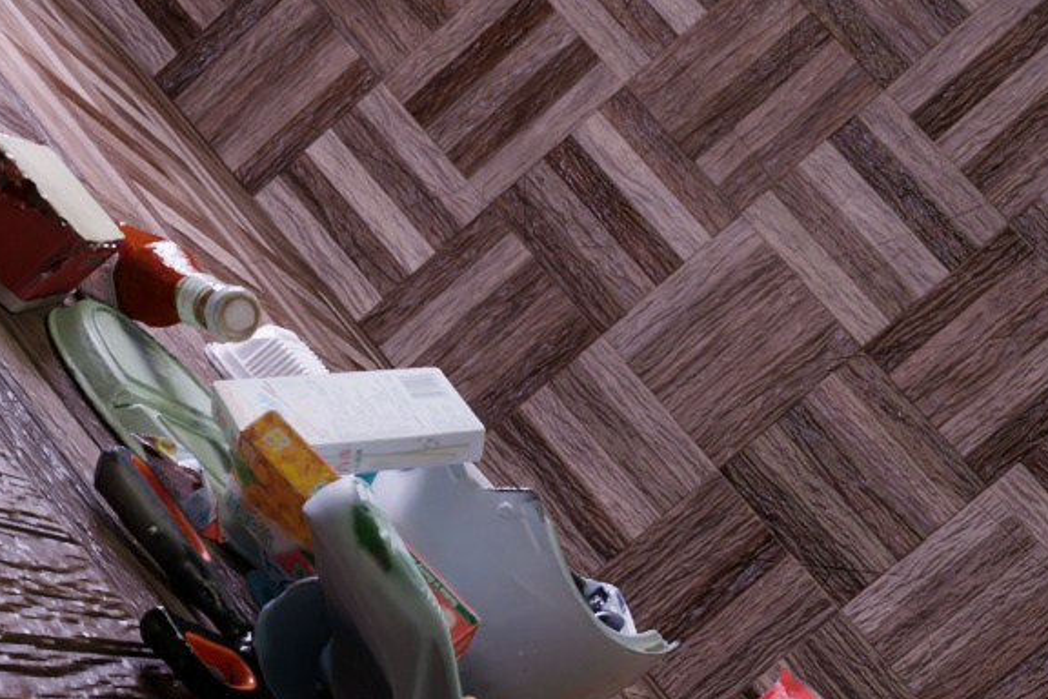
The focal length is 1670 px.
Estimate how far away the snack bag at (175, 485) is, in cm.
88.6
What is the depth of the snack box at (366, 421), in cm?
105.9
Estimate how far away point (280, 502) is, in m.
0.85
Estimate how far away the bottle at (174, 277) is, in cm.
108.6
